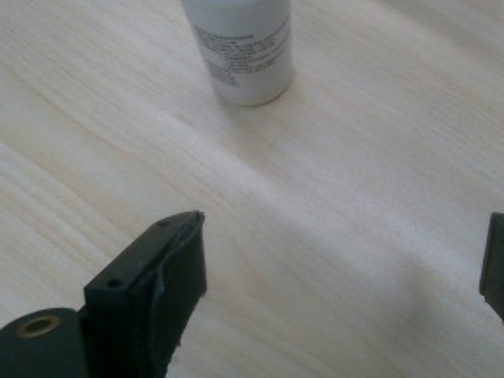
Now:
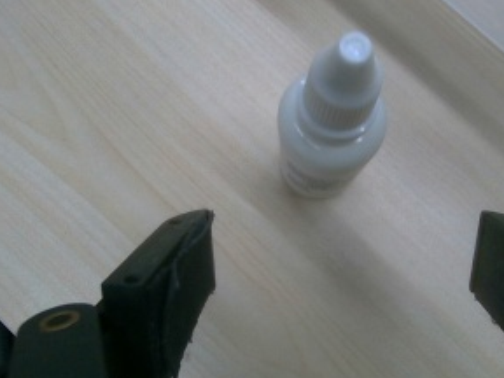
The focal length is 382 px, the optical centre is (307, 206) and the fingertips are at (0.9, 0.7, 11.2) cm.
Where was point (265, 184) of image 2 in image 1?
[197, 101]
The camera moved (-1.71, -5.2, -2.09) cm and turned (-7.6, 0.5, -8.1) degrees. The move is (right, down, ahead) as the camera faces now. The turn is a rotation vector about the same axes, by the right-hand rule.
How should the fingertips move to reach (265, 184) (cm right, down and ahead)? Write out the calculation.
In image 1: (197, 101)
Lens distortion: small
With the camera's turn undone = (197, 101) rotated by (7.6, -0.5, 8.1) degrees = (208, 28)
Disparity in y = 28 - 184 = -156 px
Pixels from centre = 28 - 206 = -178 px
Depth = (focal length * move down - pixels from centre * move ahead) / disparity = (382 * (-5.2) - (-178) * (-2.09)) / (-156) = (-1986.4 - 372.02) / (-156) = -2358.42 / (-156) = 15.1 cm
Right of the camera = (x - centre x) * depth / focal length = (265 - 307) * 15.1 / 382 = -1.7 cm
Down from the camera = (y - centre y) * depth / focal length = (184 - 206) * 15.1 / 382 = -0.9 cm
From the fingertips = (right, down, depth) - fingertips = (-1.7, -0.9, 15.1) - (0.9, 0.7, 11.2) = (-2.6, -1.6, 3.9) cm
Is that point where the fingertips would close? no
